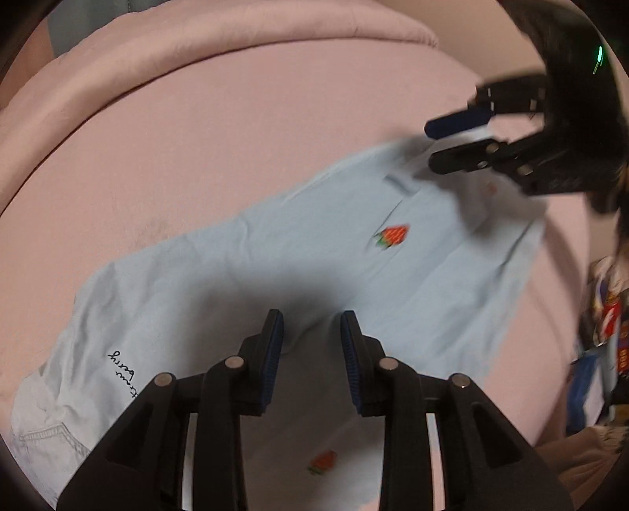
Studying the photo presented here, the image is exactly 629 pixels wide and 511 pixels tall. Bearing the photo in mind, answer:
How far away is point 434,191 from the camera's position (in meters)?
0.175

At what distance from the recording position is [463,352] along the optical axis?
0.453 feet

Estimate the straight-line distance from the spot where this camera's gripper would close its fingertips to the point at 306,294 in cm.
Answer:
1.7

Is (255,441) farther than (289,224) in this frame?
No

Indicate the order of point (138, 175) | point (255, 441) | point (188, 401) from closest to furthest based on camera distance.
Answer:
point (188, 401) < point (255, 441) < point (138, 175)

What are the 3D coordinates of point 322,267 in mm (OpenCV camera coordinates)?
(4, 5, 146)

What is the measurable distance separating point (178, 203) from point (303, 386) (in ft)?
0.465

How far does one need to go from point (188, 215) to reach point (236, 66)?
24.0 cm

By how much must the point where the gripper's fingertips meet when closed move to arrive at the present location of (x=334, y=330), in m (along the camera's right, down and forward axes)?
(0.010, 0.007, 0.004)

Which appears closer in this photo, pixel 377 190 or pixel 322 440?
pixel 322 440

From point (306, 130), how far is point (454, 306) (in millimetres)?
186

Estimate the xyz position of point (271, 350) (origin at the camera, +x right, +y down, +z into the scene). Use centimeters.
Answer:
(-1.8, 3.6, 8.9)

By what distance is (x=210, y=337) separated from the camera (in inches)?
4.86

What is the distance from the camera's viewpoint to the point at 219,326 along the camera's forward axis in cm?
12.6

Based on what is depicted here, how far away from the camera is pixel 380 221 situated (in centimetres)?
16.4

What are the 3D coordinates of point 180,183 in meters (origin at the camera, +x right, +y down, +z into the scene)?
(-0.100, -0.055, 0.152)

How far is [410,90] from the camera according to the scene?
0.879 feet

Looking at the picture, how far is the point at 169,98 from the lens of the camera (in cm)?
19.2

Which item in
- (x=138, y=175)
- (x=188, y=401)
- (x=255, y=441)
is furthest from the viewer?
(x=138, y=175)

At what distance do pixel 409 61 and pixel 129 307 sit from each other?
55.8 centimetres

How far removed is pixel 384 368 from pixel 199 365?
102 mm

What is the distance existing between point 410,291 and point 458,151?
0.107m

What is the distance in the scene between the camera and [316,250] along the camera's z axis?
5.88 inches

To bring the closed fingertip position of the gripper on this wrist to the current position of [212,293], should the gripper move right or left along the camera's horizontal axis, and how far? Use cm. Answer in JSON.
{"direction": "left", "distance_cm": 6.1}

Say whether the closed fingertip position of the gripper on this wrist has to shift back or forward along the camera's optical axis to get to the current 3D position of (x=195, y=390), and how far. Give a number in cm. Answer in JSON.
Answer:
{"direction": "back", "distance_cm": 6.3}

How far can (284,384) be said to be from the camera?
12.1 cm
